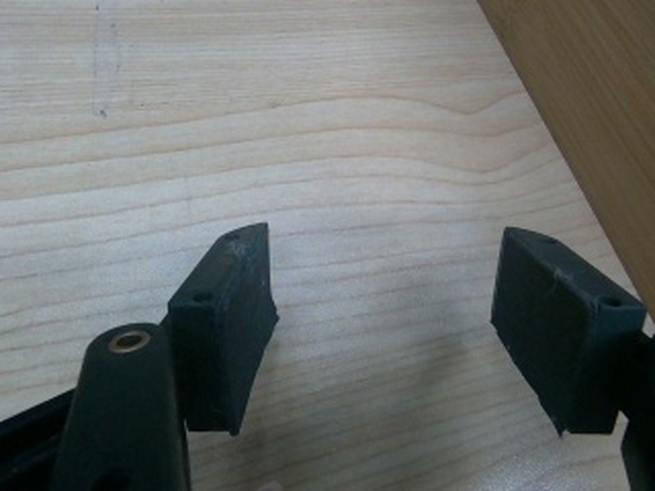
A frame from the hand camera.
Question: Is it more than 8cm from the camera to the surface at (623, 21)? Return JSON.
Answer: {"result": true}

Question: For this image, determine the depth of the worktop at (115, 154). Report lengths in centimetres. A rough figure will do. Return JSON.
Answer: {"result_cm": 14}

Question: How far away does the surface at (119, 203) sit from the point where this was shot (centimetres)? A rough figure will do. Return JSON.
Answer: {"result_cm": 13}

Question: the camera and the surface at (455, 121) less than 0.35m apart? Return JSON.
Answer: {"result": true}

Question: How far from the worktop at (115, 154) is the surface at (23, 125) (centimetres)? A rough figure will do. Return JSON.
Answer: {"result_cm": 3}

